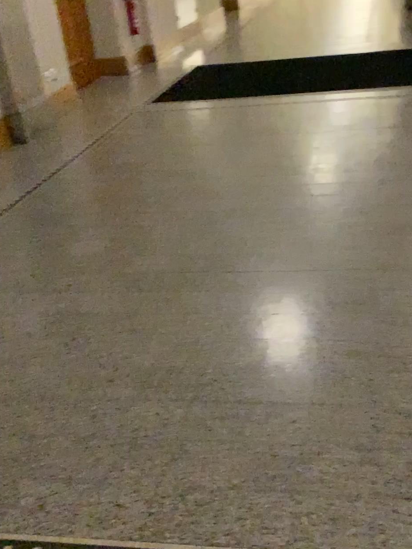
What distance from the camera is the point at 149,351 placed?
8.75ft

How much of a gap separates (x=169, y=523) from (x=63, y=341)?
114 cm

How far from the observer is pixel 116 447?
2175 millimetres

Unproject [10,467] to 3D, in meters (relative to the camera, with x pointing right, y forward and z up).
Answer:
(-0.59, 2.15, -0.58)

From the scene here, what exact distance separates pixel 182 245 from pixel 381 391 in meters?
1.56

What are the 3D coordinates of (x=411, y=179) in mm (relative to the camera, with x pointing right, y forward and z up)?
(1205, 4062, 559)

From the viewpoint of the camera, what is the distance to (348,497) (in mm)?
1857

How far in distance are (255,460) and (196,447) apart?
0.65 feet

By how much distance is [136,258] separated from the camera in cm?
348

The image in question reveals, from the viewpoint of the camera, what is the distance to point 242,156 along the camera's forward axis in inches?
191

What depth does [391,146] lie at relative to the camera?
4.67 m

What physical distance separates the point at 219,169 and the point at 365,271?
184cm

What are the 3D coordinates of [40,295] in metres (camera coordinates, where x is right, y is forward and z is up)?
(-0.75, 3.22, -0.09)

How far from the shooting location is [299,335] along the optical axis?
2640mm

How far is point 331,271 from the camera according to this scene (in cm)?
309

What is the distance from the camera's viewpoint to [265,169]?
4546mm
